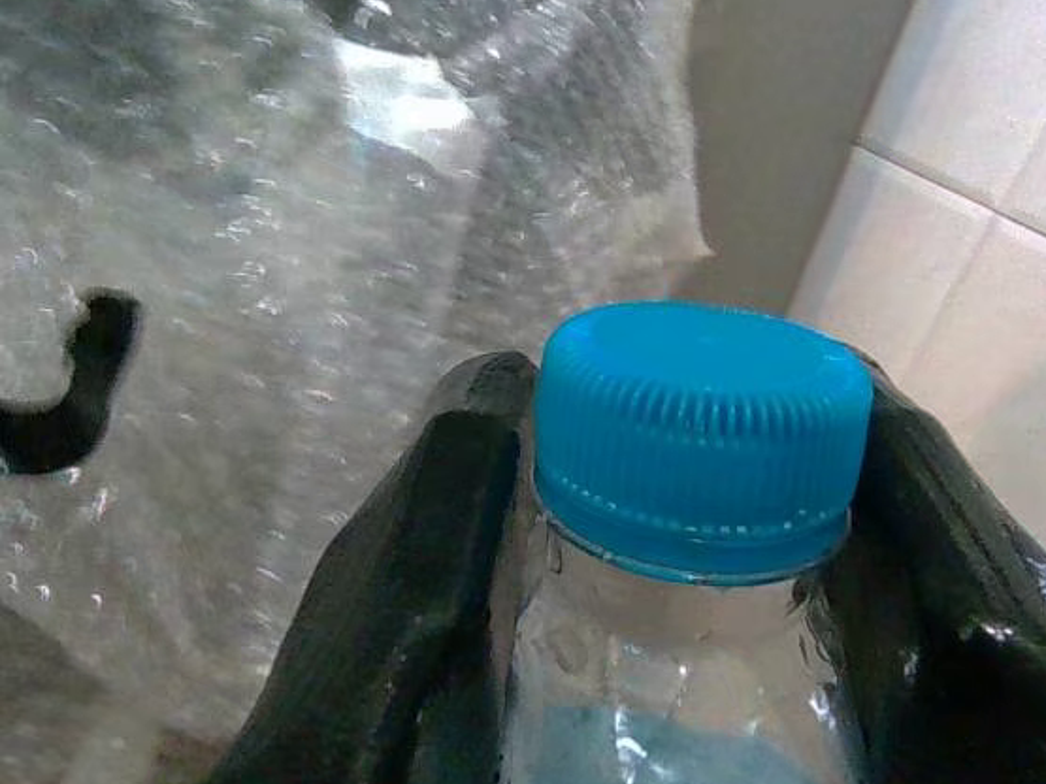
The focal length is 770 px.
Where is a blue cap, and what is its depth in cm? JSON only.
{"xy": [702, 430], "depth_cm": 6.0}
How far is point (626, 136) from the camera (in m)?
0.270
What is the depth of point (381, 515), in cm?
6.4
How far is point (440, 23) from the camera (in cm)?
20.5
